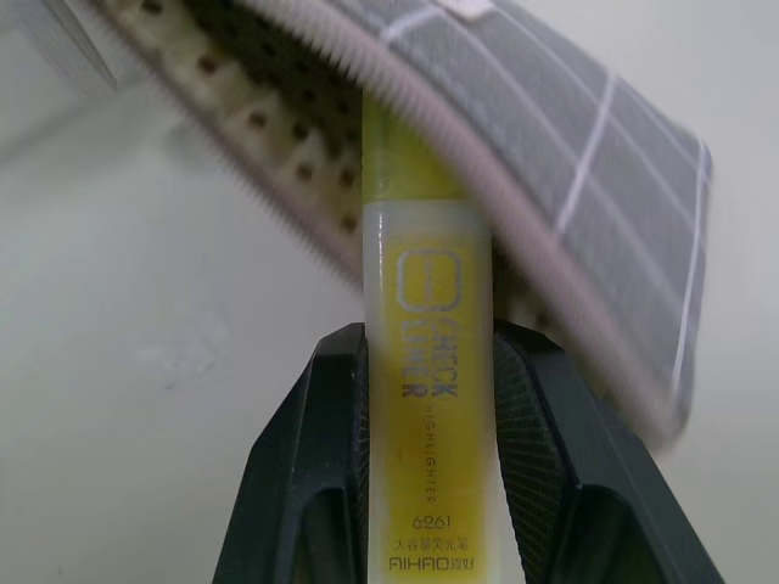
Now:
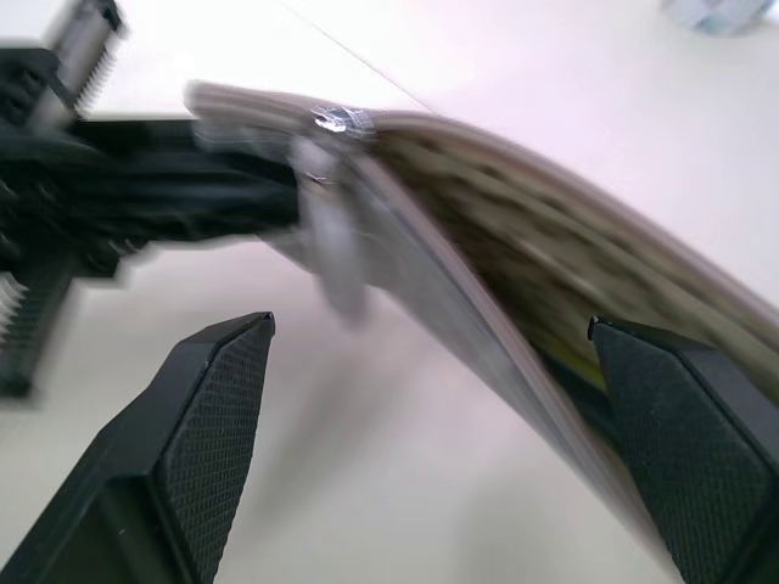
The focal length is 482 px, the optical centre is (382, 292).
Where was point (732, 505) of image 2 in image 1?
on the gripper
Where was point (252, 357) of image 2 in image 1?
on the gripper
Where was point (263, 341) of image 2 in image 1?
on the gripper
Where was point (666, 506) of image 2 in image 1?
on the gripper
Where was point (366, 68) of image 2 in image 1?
out of view
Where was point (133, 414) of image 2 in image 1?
on the gripper
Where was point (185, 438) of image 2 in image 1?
on the gripper
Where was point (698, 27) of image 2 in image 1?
out of view
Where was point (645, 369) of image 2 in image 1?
on the gripper
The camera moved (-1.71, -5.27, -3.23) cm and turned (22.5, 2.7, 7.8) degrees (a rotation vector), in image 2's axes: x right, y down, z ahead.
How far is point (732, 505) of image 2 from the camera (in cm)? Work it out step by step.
Same point in image 1: it moves with the camera, so can't triangulate
Depth by eye ≈ 6.0 cm
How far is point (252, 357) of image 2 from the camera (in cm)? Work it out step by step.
Same point in image 1: it moves with the camera, so can't triangulate
Depth by eye ≈ 8.9 cm
